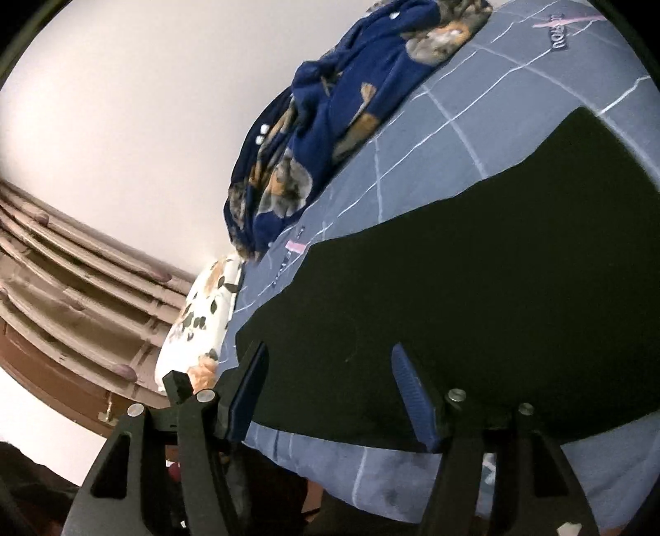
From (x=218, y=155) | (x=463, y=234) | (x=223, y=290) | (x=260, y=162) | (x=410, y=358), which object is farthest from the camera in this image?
(x=223, y=290)

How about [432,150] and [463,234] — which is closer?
[463,234]

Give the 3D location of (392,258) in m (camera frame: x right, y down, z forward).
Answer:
(0.049, -0.017, 0.202)

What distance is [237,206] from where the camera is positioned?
538 millimetres

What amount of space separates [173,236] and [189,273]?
26.0 centimetres

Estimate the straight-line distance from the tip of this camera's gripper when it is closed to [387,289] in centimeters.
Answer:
8.2

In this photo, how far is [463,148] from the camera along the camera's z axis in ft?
0.566

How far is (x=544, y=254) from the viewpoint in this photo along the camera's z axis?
0.093 metres

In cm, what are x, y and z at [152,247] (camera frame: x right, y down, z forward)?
(-82.8, -15.0, 95.7)

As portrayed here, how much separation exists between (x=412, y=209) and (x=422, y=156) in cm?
6.8

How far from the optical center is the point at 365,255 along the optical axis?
23.7cm

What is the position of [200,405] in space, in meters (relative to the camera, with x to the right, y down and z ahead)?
(-0.043, 0.041, 0.068)

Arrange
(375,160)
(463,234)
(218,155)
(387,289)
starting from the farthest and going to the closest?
(218,155) > (375,160) > (387,289) > (463,234)

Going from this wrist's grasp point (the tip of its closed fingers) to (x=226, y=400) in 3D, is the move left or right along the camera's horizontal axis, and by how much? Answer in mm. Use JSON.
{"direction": "left", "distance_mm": 37}

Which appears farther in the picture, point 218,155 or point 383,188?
point 218,155

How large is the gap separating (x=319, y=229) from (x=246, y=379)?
1.082 feet

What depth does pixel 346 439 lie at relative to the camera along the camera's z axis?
16.5 cm

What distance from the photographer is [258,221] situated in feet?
1.767

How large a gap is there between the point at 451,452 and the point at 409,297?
0.126 m

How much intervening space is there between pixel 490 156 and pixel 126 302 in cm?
141.0

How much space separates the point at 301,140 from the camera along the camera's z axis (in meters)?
0.389

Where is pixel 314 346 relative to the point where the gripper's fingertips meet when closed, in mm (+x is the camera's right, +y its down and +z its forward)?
(-18, 30, 117)

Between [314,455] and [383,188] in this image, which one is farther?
[383,188]

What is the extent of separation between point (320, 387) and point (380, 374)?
7.2 cm

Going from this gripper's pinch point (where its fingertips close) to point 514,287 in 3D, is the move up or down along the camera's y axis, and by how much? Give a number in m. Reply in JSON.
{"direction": "up", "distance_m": 0.032}

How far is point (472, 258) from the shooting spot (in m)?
0.136

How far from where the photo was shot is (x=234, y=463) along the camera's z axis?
1.193 ft
